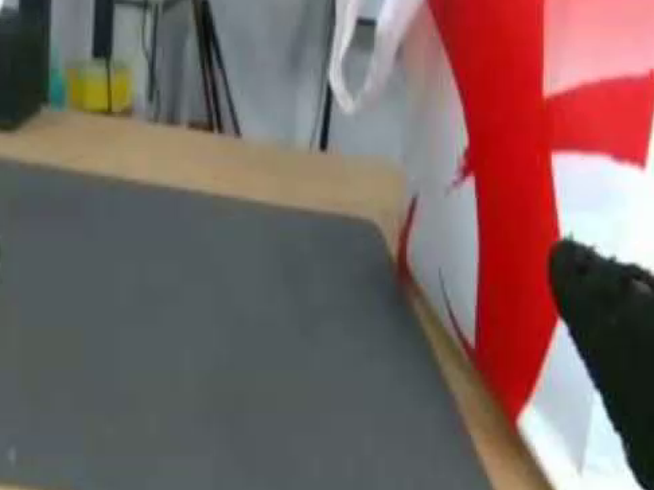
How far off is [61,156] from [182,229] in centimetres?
19.3

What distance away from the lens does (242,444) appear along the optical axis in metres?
0.331

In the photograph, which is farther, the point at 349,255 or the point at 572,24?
the point at 349,255

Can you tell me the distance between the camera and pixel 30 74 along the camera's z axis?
747 millimetres

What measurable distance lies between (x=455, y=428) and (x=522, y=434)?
43 mm

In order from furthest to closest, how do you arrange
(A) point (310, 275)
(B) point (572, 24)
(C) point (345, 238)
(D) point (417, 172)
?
(C) point (345, 238) > (A) point (310, 275) > (D) point (417, 172) > (B) point (572, 24)

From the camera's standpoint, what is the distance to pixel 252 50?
3046 millimetres

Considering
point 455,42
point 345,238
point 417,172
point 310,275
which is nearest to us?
point 455,42

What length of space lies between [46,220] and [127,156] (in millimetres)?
193

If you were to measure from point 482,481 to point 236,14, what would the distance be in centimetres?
284.4

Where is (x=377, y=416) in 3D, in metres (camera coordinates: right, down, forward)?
(0.027, 0.073, 0.379)

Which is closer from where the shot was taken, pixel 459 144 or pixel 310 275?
pixel 459 144

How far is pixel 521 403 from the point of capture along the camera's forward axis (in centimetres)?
35.3

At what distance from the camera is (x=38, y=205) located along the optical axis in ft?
1.740

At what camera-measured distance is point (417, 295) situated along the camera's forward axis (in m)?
0.530

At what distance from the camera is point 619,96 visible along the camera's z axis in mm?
313

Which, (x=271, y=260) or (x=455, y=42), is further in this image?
(x=271, y=260)

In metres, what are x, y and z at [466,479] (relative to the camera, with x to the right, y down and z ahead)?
(0.069, 0.090, 0.348)

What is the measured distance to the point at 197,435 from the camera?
328 mm

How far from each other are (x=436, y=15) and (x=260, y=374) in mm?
184

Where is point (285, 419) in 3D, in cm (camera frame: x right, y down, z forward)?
(-2.4, 7.1, 35.7)

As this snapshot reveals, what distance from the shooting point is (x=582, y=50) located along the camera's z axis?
319 mm
